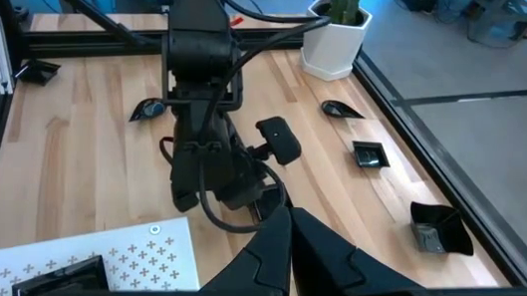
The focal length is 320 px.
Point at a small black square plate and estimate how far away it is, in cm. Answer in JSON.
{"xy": [371, 156], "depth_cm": 61.4}
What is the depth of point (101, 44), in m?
0.701
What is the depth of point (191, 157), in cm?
31.1
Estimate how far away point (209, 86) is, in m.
0.337
